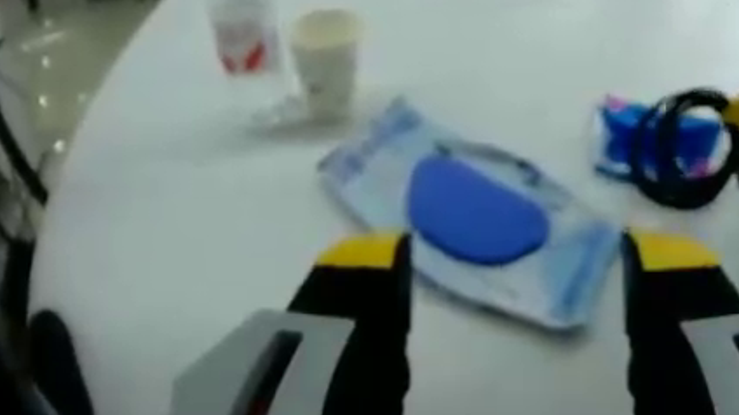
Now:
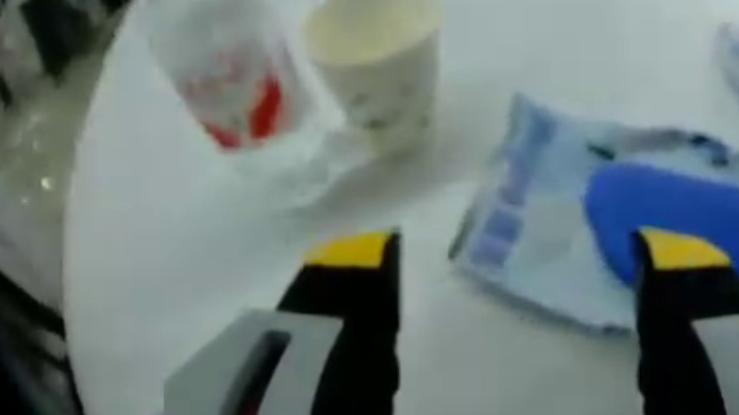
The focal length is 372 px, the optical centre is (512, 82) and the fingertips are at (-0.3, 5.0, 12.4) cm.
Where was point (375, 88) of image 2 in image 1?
[315, 65]
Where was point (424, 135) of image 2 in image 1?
[341, 110]
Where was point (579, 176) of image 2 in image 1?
[416, 157]
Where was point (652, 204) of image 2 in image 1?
[461, 192]
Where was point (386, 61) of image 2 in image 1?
[323, 51]
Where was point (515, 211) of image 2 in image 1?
[364, 157]
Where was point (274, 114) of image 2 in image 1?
[257, 61]
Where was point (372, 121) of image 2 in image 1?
[310, 86]
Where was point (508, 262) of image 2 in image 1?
[348, 182]
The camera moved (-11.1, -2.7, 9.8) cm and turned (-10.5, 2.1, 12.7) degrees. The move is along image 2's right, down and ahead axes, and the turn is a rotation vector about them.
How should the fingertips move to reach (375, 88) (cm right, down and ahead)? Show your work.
Same point in image 1: (315, 65)
Lens distortion: too large to triangulate
Depth ≈ 15.8 cm
Right of the camera ≈ -6.1 cm
Down from the camera ≈ 0.2 cm
Offset = (right, down, depth) - fingertips = (-6.1, 0.2, 15.8) - (-0.3, 5.0, 12.4) = (-5.8, -4.8, 3.4) cm
Between the fingers? no
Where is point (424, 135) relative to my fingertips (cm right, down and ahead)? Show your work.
Same point in image 1: (341, 110)
Lens distortion: too large to triangulate
Depth ≈ 20.4 cm
Right of the camera ≈ -5.0 cm
Down from the camera ≈ 3.0 cm
Offset = (right, down, depth) - fingertips = (-5.0, 3.0, 20.4) - (-0.3, 5.0, 12.4) = (-4.7, -2.0, 8.0) cm
Between the fingers? no
